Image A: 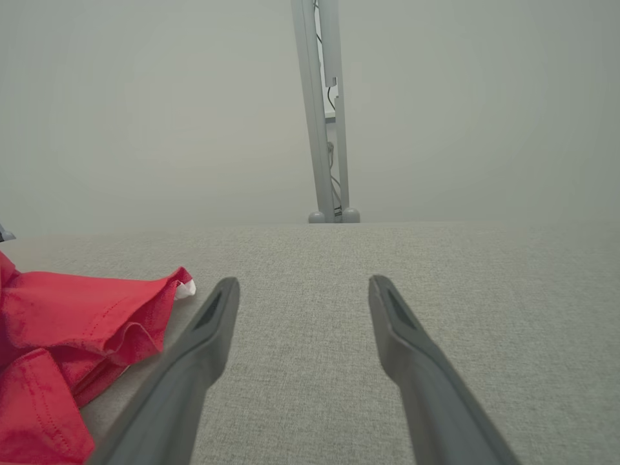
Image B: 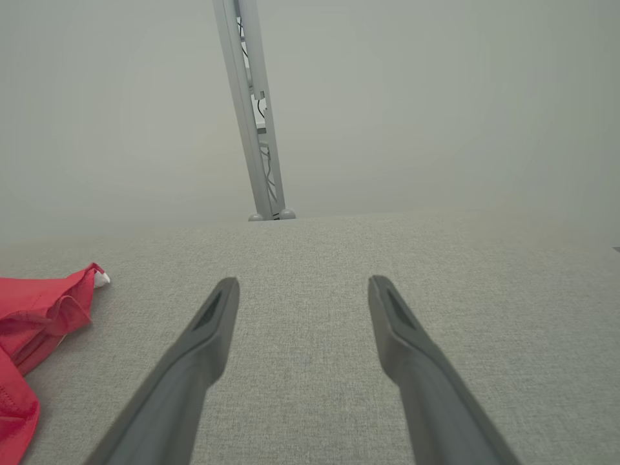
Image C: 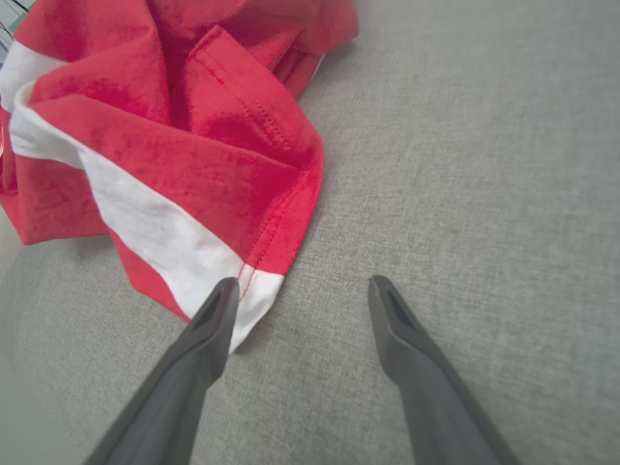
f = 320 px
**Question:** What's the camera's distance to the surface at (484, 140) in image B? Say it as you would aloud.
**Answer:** Sixty-eight centimetres.

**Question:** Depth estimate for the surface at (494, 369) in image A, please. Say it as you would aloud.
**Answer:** Nineteen centimetres.

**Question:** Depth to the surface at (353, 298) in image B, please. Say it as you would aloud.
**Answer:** Twenty-seven centimetres.

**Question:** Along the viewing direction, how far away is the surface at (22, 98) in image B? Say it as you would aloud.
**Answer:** Sixty-four centimetres.

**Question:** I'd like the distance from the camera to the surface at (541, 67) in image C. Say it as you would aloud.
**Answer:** Thirteen centimetres.

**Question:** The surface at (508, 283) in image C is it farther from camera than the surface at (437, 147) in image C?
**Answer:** No.

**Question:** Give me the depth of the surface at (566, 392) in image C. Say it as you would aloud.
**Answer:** Eight centimetres.

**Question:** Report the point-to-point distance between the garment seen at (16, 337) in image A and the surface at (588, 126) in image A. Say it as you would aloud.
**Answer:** Seventy-nine centimetres.

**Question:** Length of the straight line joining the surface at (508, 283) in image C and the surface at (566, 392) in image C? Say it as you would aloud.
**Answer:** Three centimetres.

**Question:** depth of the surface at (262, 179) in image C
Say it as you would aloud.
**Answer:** Twelve centimetres.

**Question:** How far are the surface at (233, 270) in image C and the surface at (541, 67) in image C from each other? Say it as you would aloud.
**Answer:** Fourteen centimetres.

